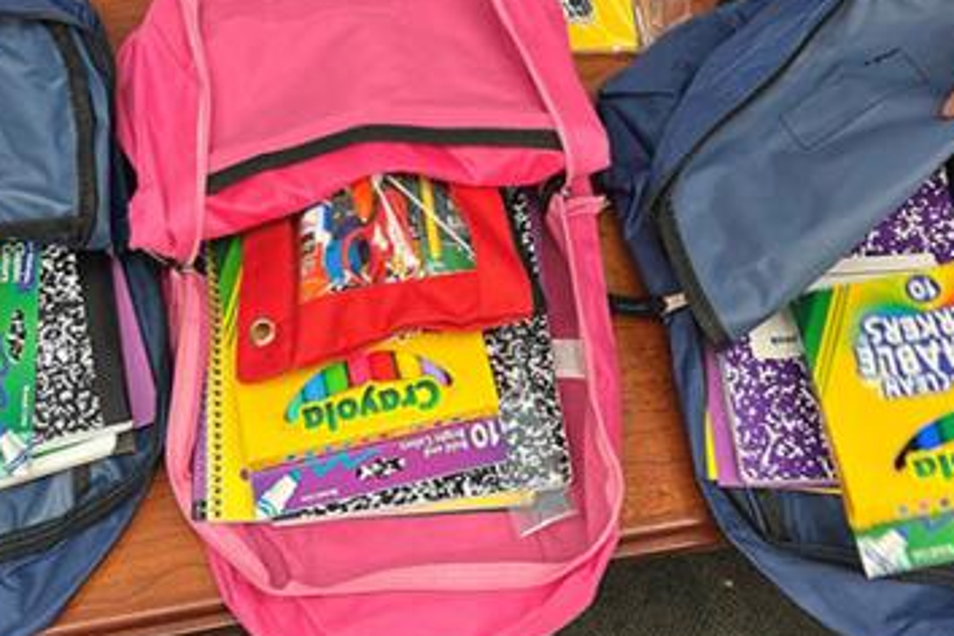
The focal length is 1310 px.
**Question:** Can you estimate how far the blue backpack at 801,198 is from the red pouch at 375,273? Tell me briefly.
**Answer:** Just about 225 millimetres.

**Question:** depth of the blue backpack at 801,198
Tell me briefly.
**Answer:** The depth is 679 millimetres.

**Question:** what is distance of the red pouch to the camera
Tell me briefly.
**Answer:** 657 millimetres from the camera.

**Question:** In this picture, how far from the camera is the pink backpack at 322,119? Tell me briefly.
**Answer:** It's roughly 653 millimetres from the lens.

